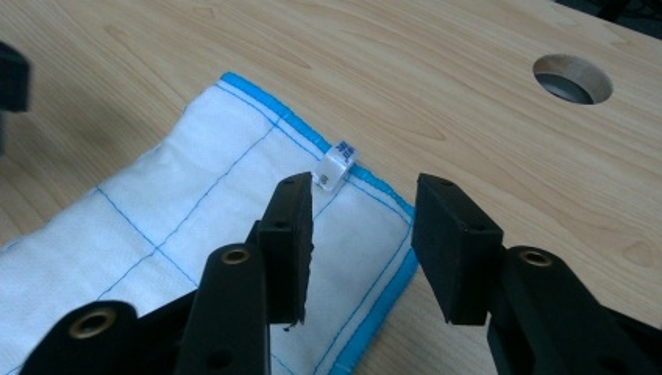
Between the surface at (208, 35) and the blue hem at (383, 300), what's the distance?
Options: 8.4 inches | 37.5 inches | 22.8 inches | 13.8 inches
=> 8.4 inches
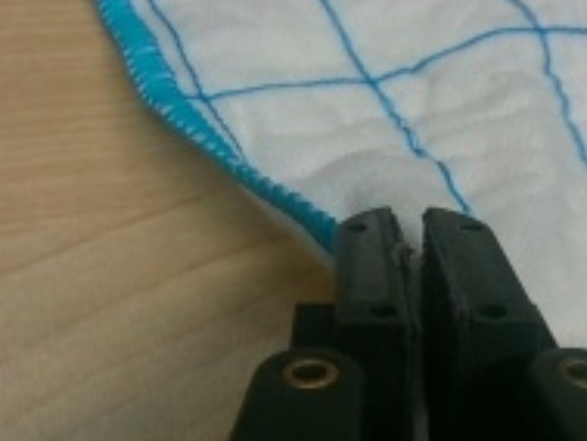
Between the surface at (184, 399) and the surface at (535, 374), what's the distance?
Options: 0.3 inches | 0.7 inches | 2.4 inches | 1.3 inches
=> 2.4 inches
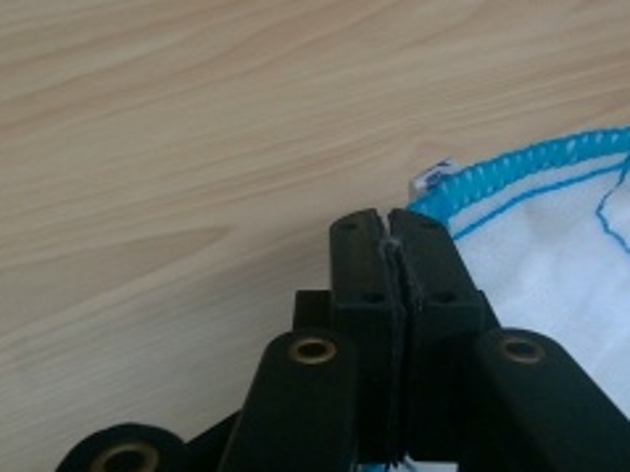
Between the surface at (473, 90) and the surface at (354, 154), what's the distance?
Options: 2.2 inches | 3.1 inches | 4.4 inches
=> 2.2 inches
